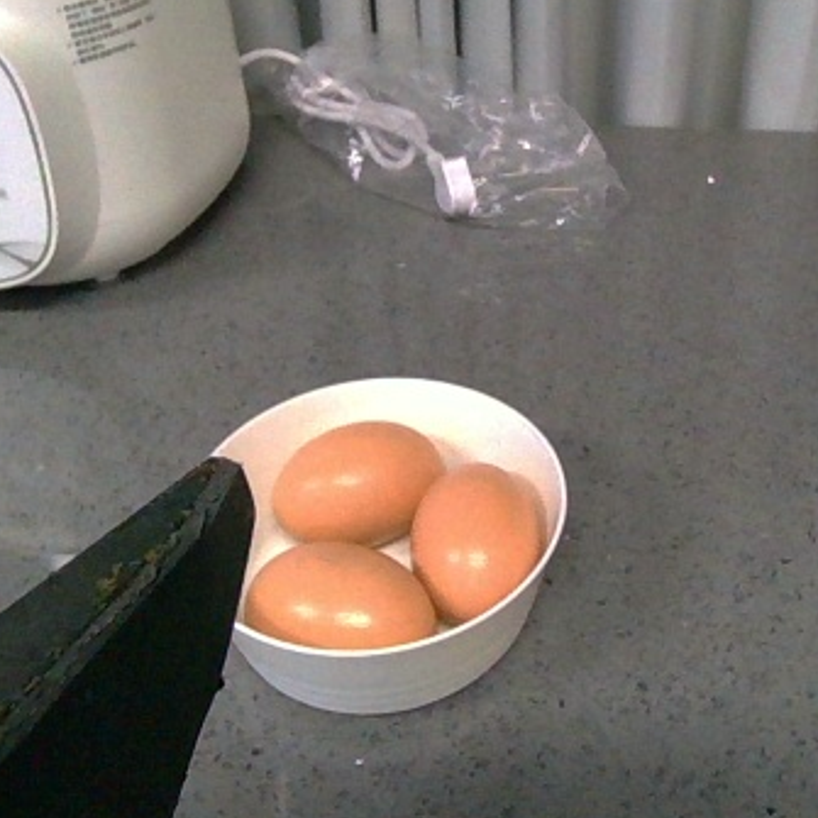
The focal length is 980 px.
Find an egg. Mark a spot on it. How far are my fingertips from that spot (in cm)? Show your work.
Where the fingertips would meet: pixel (624, 491), depth ~ 10.0 cm
Egg: pixel (355, 482), depth ~ 32.2 cm
Ahead = object depth - fingertip depth = 32.2 - 10.0 = 22.2 cm
Right of the fingertips ~ -7.2 cm
Down from the fingertips ~ 4.7 cm
Straight-line distance = sqrt(ahead**2 + right**2 + down**2) = sqrt(22.2**2 + (-7.2)**2 + 4.7**2) = 23.8 cm
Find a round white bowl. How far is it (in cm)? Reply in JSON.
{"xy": [462, 421], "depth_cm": 35.3}
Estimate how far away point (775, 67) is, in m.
0.689
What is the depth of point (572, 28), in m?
0.684
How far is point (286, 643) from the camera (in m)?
0.258
